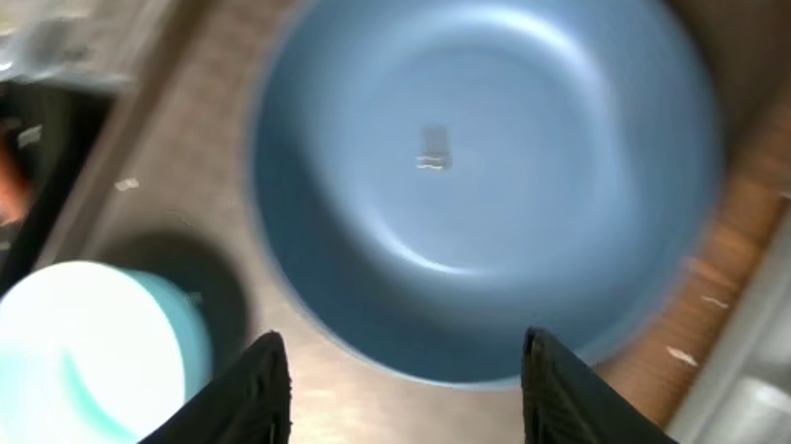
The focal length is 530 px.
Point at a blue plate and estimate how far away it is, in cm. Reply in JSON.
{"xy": [482, 136], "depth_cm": 27.2}
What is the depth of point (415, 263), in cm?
27.8
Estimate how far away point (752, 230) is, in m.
0.25
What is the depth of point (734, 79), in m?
0.25
